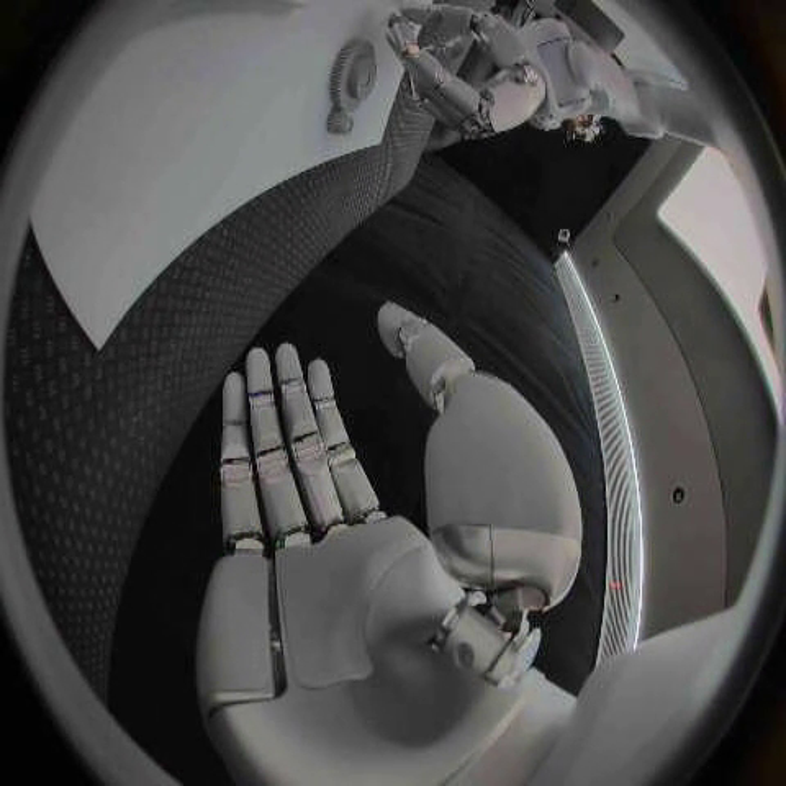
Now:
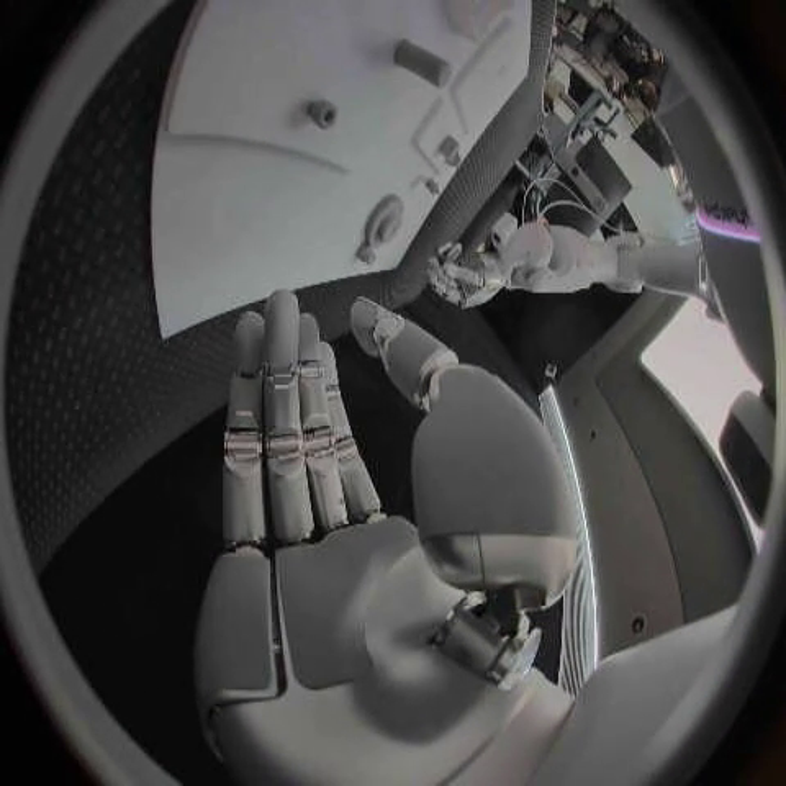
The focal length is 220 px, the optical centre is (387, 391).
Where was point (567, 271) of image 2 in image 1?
[586, 104]
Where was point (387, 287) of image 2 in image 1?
[374, 170]
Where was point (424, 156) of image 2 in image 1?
out of view
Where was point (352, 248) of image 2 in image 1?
[321, 121]
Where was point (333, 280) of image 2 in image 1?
[305, 170]
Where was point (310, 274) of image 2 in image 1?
[271, 167]
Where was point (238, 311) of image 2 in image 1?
[187, 255]
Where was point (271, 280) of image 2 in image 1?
[217, 193]
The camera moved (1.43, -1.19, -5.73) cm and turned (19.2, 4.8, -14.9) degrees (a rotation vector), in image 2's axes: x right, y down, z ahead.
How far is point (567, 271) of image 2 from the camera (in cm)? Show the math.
Match in image 1: (586, 104)
Lens distortion: too large to triangulate
Estimated depth ≈ 29.8 cm
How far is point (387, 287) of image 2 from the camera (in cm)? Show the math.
Match in image 1: (374, 170)
Lens distortion: too large to triangulate
Estimated depth ≈ 45.9 cm
